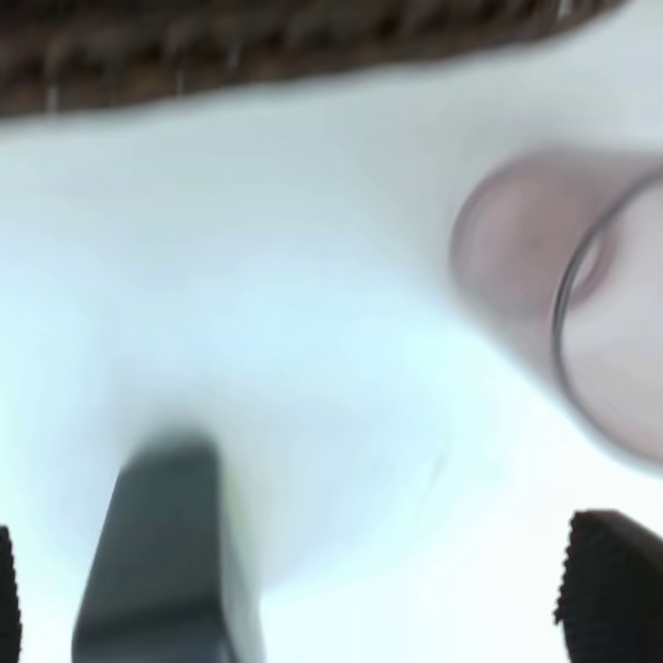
How far ahead of the fingertips is the cup near column 597, row 303, measured along the gripper's pointing direction (millimeters)?
140 mm
tell me up or down in the wrist image to point at the dark green pump bottle near column 167, row 554
down
Is the cup near column 597, row 303 sitting left or right of the fingertips?
right
Estimate how much forward motion is left before the fingertips draw even with the dark green pump bottle near column 167, row 554. (in millimeters)
57 mm
